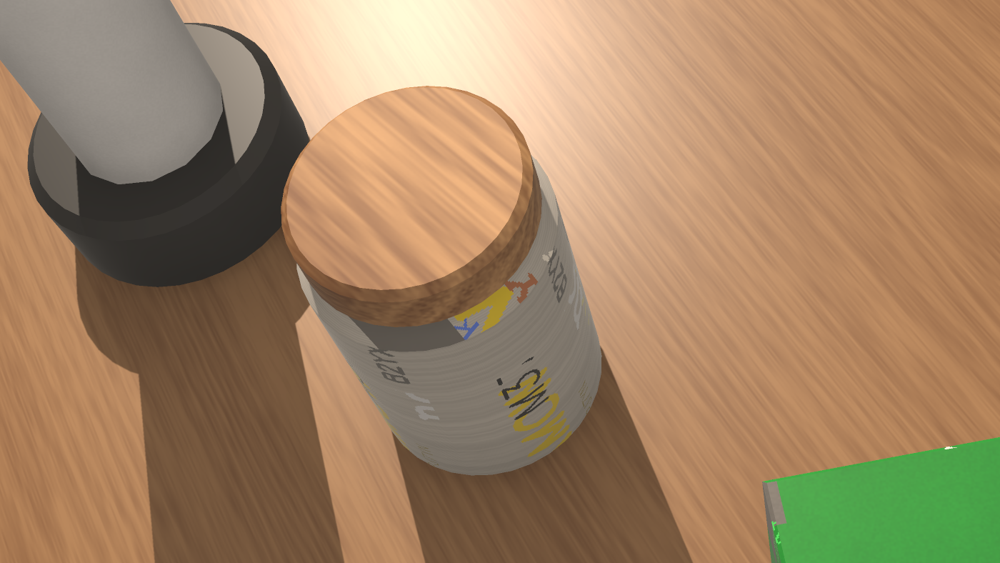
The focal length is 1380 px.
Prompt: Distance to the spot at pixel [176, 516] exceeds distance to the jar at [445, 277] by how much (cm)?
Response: 9.5 cm

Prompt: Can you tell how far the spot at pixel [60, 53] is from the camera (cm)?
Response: 36.0 cm

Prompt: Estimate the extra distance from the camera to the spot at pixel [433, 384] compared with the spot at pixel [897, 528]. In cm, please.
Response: 6.2 cm

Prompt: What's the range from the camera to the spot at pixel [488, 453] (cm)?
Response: 35.8 cm

